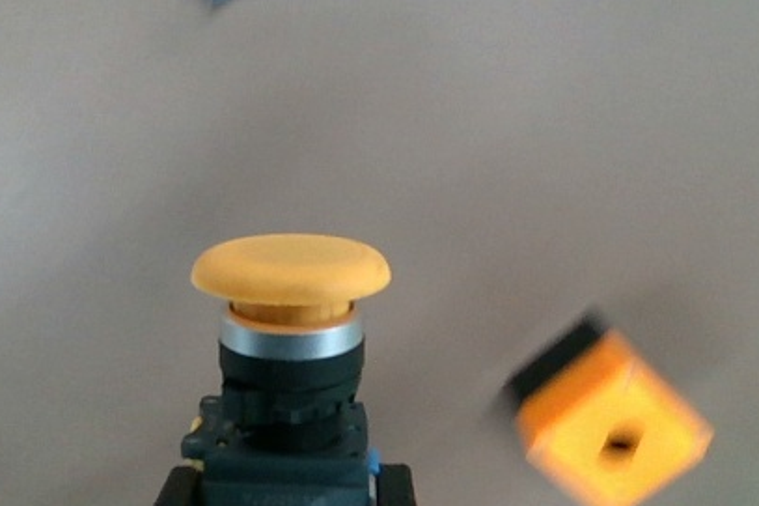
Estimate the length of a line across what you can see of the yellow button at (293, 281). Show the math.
Physical size ~ 3.9 cm
Endpoints: (193, 281), (388, 281)
Size in the image = 388 - 193 = 195 px
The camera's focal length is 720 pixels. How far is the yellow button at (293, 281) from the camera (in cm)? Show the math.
Depth = focal length * physical size / size in the image = 720 * 3.9 / 195 = 14.4 cm
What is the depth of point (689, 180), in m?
0.409
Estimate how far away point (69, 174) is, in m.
0.400
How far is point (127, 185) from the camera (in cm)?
40.4
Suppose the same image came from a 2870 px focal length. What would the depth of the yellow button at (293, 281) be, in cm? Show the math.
Depth = focal length * physical size / size in the image = 2870 * 3.9 / 195 = 57.4 cm
